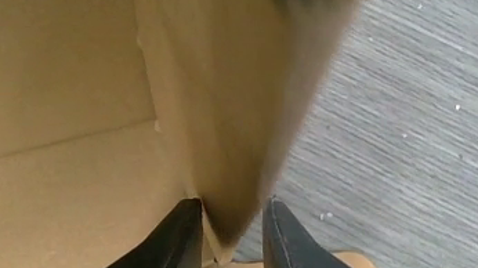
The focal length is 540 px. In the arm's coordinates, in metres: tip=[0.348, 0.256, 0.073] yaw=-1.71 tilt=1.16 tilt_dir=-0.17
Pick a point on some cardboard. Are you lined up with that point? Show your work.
Cardboard: pixel (79, 11)
Spot straight below the gripper: (224, 217)
Gap right in the image ≈ -0.054 m
Gap up in the image ≈ 0.081 m
Image right, in the arm's axes = (cos(yaw), sin(yaw)) = (cos(-1.71), sin(-1.71)) = (-0.139, -0.990)
Image up, in the arm's axes = (-sin(yaw), cos(yaw)) = (0.990, -0.139)
Move = gap right × image right + gap up × image up = -0.054 × (-0.139, -0.990) + 0.081 × (0.990, -0.139) = (0.088, 0.042) m
Target = tip + move = (0.348, 0.256) + (0.088, 0.042) = (0.436, 0.298) m
Length of the move = √(0.088² + 0.042²) = 0.098 m
Lined up (within 0.02 m)? 0.098 ≥ 0.02, so no
